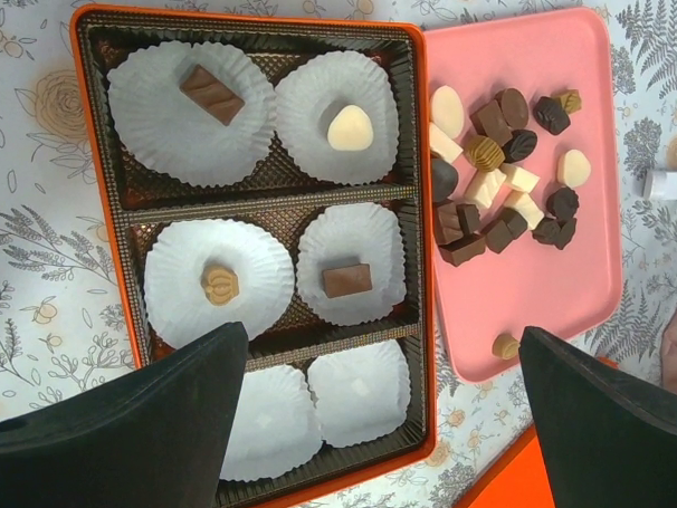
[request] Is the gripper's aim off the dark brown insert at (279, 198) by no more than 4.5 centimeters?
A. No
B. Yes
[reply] A
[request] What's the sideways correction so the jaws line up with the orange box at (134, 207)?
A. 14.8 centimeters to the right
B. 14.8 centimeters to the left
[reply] B
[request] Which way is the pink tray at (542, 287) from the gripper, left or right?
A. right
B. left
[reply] A
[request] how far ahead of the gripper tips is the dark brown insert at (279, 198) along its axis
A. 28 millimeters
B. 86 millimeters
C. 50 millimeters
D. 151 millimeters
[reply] D
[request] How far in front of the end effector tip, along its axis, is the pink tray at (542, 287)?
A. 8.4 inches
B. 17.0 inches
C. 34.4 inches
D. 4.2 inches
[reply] A
